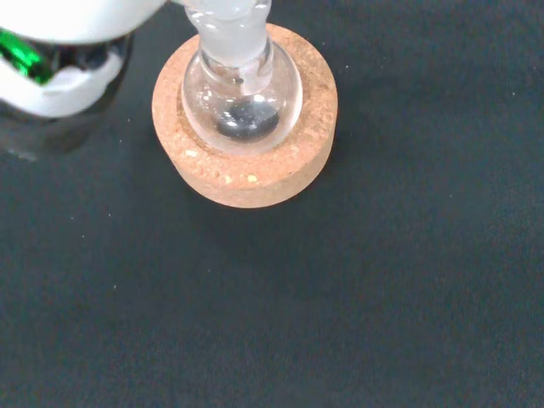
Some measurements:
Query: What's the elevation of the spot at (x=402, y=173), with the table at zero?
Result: It's 0.0 cm up.
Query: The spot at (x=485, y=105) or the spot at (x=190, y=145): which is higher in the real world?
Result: The spot at (x=190, y=145) is higher.
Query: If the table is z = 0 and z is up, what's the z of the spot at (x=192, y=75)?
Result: Its height is 4.8 cm.
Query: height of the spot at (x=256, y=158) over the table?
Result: Its height is 2.7 cm.
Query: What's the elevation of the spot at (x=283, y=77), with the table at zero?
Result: It's 3.8 cm up.
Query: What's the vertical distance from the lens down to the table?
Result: It's 22.3 cm up.
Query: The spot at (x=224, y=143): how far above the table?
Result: Its height is 2.8 cm.
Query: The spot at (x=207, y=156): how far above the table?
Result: Its height is 2.7 cm.
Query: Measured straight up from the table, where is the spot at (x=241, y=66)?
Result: It's 6.2 cm up.
